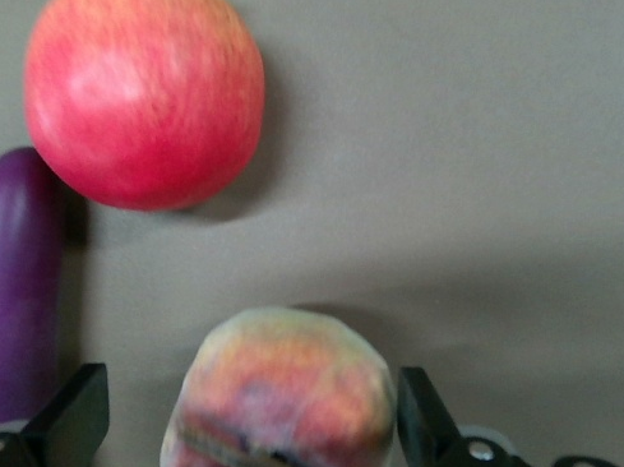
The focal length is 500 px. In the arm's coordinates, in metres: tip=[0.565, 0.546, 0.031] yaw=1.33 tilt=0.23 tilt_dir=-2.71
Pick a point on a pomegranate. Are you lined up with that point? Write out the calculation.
Pomegranate: at (146, 63)
Where the gripper would land: (256, 378)
Offset right in the picture ≈ -0.020 m
Offset up in the picture ≈ 0.094 m
Picture right, in the arm's axes = (cos(yaw), sin(yaw)) = (cos(1.33), sin(1.33)) = (0.238, 0.971)
Picture up, in the arm's axes = (-sin(yaw), cos(yaw)) = (-0.971, 0.238)
Move = offset right · picture right + offset up · picture up = -0.020 · (0.238, 0.971) + 0.094 · (-0.971, 0.238) = (-0.096, 0.003) m
Target = tip + move = (0.565, 0.546) + (-0.096, 0.003) = (0.469, 0.549) m
Distance to move = √((-0.096)² + 0.003²) = 0.096 m
Lined up (within 0.02 m)? 0.096 ≥ 0.02, so no
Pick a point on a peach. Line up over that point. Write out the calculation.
Peach: at (283, 382)
Where the gripper would land: (256, 378)
Offset right in the picture ≈ 0.014 m
Offset up in the picture ≈ 0.006 m
Picture right, in the arm's axes = (cos(yaw), sin(yaw)) = (cos(1.33), sin(1.33)) = (0.238, 0.971)
Picture up, in the arm's axes = (-sin(yaw), cos(yaw)) = (-0.971, 0.238)
Move = offset right · picture right + offset up · picture up = 0.014 · (0.238, 0.971) + 0.006 · (-0.971, 0.238) = (-0.002, 0.015) m
Target = tip + move = (0.565, 0.546) + (-0.002, 0.015) = (0.563, 0.561) m
Distance to move = √((-0.002)² + 0.015²) = 0.015 m
Already lined up (within 0.02 m)? 0.015 < 0.02, so yes
